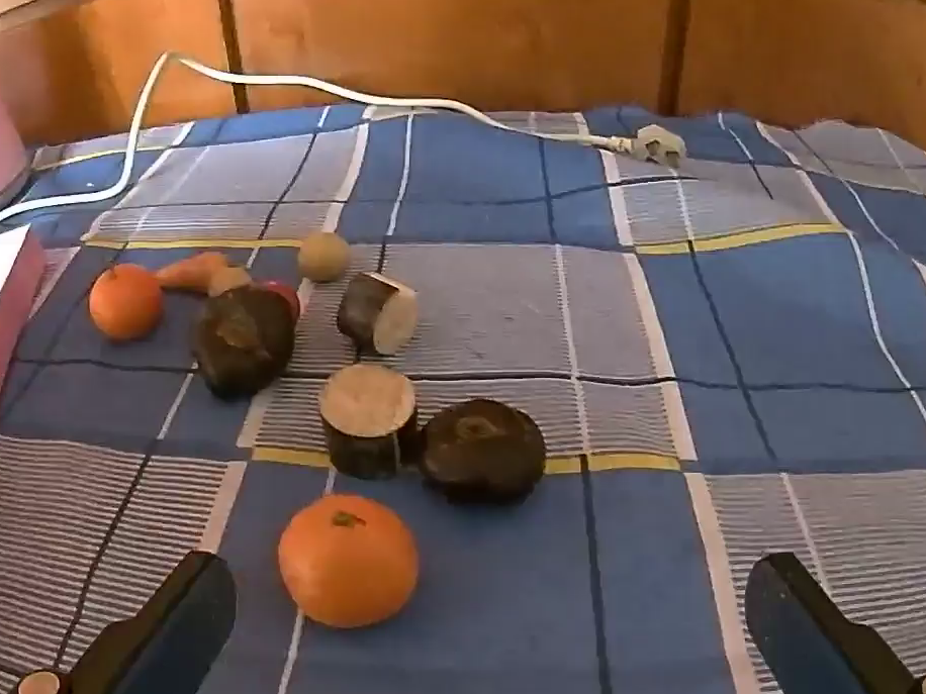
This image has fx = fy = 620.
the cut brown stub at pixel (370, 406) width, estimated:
3.2 cm.
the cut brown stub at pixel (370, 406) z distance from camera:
21.1 cm.
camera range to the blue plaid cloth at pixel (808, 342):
27.8 cm.
